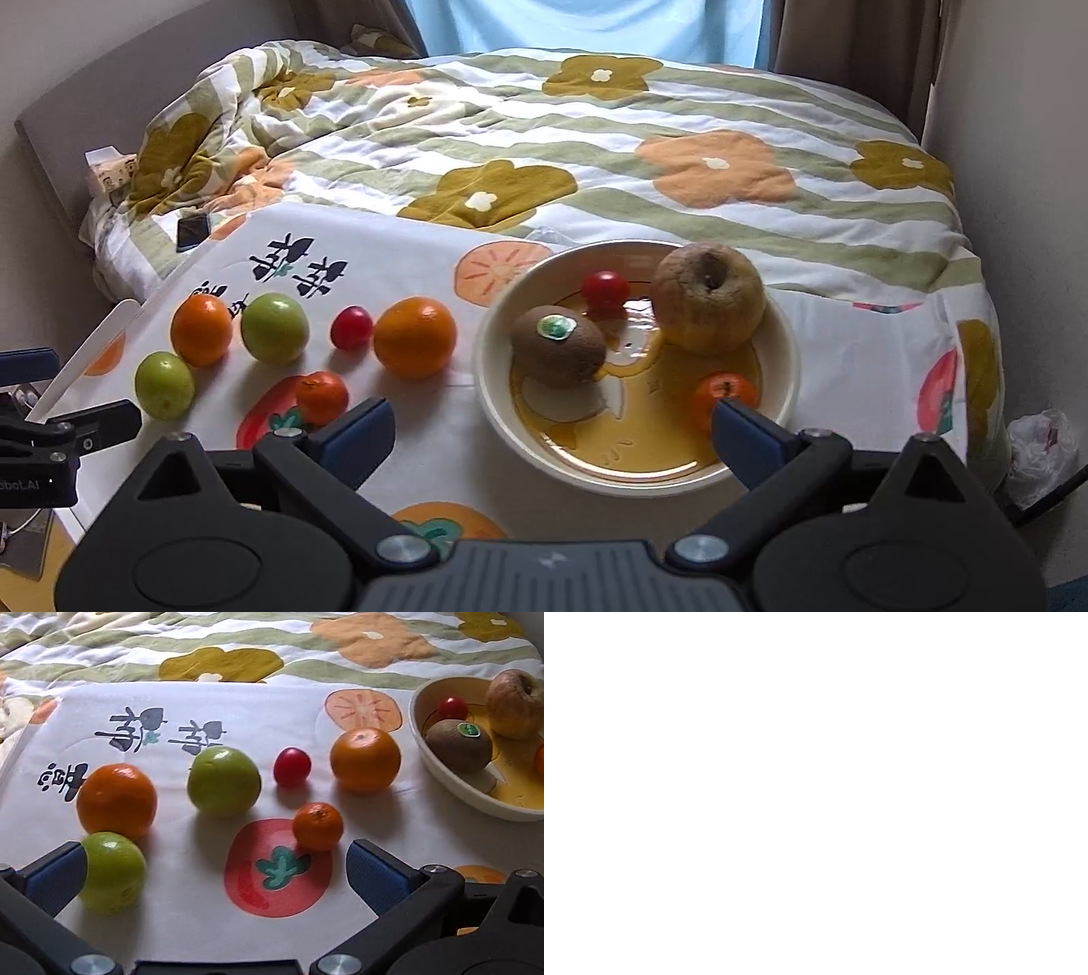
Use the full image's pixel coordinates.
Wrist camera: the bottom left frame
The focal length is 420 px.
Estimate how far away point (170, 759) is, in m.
0.38
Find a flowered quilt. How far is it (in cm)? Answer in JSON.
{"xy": [223, 625], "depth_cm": 98.5}
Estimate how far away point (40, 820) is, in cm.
33.1
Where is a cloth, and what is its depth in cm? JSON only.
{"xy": [427, 834], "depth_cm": 29.3}
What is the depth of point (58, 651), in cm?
98.0
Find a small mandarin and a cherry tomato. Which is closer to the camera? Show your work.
Small mandarin: pixel (318, 825), depth ≈ 28.0 cm
Cherry tomato: pixel (292, 766), depth ≈ 33.4 cm
Depths: 28.0 < 33.4
Closer: small mandarin
